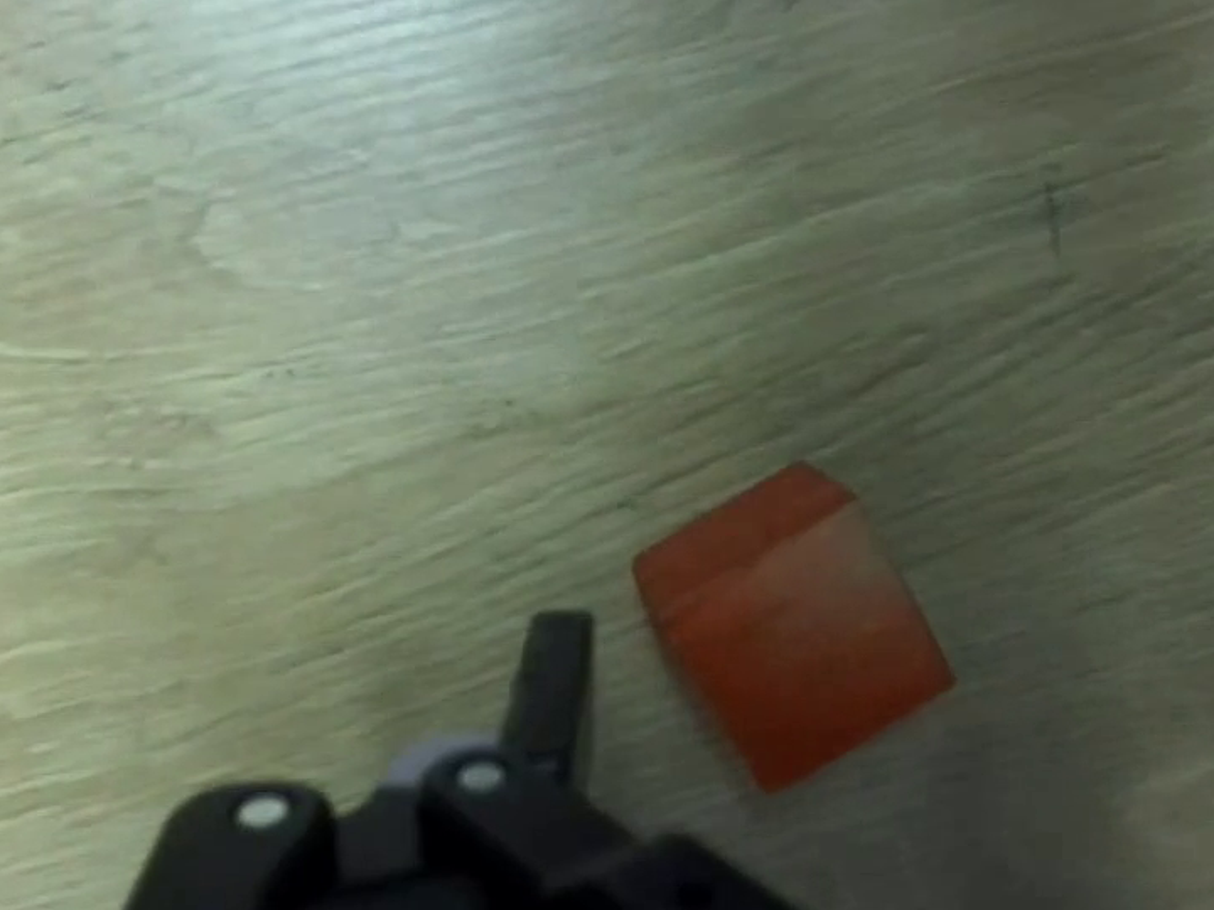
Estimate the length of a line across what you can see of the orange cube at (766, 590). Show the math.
Actual size ≈ 5.1 cm
Edges: (717, 507), (859, 745)
Size in pixels = √((859 − 717)² + (745 − 507)²) = 277 px
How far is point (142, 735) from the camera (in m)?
0.230
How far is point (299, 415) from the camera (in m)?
0.222
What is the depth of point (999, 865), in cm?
26.7
